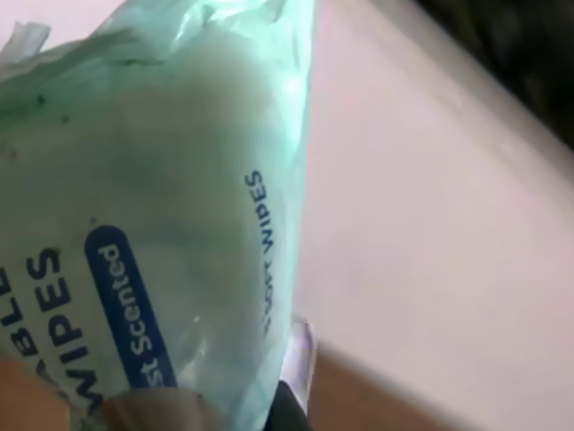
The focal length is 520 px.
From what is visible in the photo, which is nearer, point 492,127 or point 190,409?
point 190,409

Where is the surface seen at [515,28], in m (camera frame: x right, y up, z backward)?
(0.201, 0.168, -0.506)

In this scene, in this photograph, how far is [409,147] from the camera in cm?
49.0

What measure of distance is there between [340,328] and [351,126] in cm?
32.1

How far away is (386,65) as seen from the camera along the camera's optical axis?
0.435 m

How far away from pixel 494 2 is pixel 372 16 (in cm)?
14.5

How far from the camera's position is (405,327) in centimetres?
68.9

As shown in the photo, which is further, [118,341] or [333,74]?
[333,74]

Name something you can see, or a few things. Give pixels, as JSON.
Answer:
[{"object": "pale green wipes packet", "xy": [124, 243]}]

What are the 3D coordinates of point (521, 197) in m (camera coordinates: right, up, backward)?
(0.219, 0.017, -0.534)

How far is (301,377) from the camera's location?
22.99 inches

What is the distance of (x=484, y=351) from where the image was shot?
2.359ft

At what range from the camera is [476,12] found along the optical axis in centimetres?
49.1

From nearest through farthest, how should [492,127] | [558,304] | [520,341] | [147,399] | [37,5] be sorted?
[147,399] → [37,5] → [492,127] → [558,304] → [520,341]

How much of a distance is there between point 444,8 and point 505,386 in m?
0.545

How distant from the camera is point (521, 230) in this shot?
567 mm

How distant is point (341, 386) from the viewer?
0.746m

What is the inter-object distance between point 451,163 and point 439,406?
484 mm
